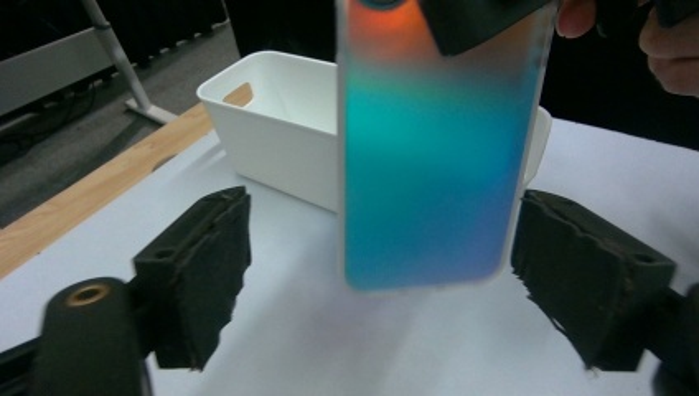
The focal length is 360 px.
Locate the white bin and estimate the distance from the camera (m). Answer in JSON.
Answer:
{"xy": [272, 124], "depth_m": 0.279}

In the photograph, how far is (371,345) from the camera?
0.242 m

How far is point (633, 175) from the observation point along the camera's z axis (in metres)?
0.340

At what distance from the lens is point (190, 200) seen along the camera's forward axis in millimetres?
352

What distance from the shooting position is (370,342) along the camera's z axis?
244 millimetres

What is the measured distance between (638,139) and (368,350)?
362 mm

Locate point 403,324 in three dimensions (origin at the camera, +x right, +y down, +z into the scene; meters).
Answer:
(0.038, 0.088, 0.252)

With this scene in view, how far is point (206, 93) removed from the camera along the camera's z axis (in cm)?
31.7

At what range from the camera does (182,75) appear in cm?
195.0

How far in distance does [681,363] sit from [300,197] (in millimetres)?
291

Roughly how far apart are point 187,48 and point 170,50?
9.6 cm

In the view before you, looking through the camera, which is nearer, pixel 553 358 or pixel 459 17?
pixel 459 17

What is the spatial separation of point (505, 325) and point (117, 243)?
12.90 inches

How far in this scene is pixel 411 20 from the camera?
11.1cm

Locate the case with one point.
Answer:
(429,155)

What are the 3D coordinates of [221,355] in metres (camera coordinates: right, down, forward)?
(-0.087, 0.107, 0.244)

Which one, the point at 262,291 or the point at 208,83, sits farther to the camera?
the point at 208,83

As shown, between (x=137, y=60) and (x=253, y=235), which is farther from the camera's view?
(x=137, y=60)

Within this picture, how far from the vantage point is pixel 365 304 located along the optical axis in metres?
0.264
